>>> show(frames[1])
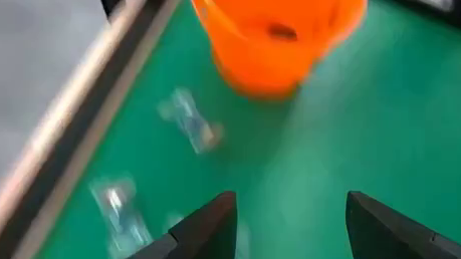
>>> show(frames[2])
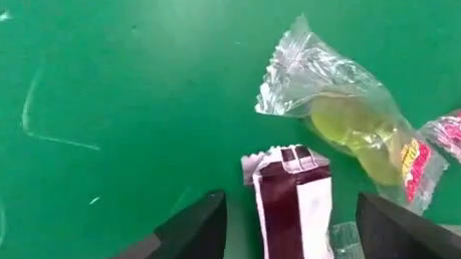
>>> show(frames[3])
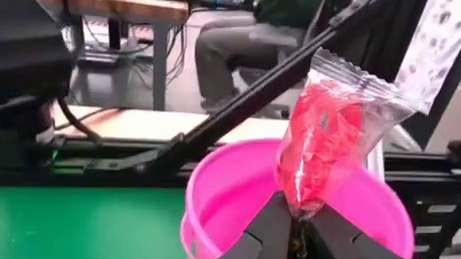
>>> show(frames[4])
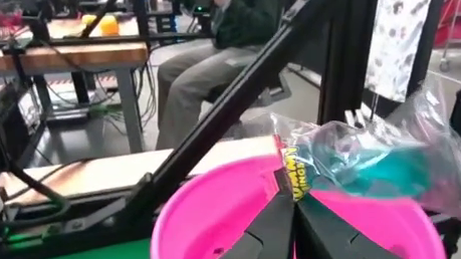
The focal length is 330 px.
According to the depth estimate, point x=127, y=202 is three hundred fourteen millimetres from the camera.
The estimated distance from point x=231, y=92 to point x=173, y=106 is one thousand five hundred twenty-one millimetres.
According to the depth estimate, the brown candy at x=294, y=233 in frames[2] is one hundred one millimetres from the camera.
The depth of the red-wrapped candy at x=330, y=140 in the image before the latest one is ninety millimetres.
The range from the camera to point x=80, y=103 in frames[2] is ninety-nine millimetres.
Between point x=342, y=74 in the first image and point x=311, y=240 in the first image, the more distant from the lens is point x=342, y=74 in the first image.
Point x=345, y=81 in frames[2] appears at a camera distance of one hundred eight millimetres.
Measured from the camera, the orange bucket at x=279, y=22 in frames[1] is three hundred eighty millimetres away.
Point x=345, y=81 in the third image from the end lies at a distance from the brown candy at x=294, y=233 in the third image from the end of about fifty-three millimetres.
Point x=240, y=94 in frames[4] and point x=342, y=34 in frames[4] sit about one hundred eight millimetres from each other.
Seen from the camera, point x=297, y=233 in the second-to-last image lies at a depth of eighty-seven millimetres.
